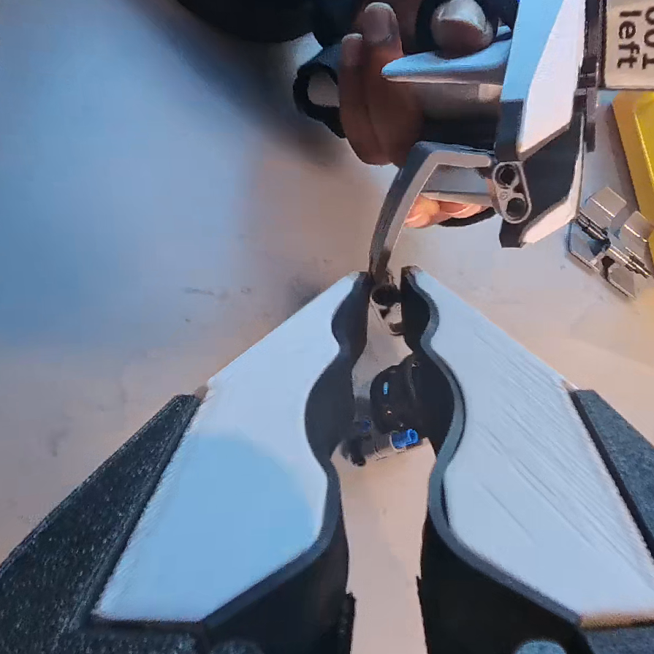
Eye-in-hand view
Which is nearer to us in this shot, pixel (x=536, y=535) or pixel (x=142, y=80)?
pixel (x=536, y=535)
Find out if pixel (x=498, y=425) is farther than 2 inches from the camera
yes
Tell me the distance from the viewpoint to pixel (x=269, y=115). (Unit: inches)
11.1 inches
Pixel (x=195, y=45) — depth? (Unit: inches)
11.1 inches
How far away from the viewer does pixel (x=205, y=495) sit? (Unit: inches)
3.1 inches
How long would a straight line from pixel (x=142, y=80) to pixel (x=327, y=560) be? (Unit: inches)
9.5 inches
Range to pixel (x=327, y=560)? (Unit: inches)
2.8 inches
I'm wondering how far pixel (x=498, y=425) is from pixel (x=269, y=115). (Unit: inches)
9.1 inches
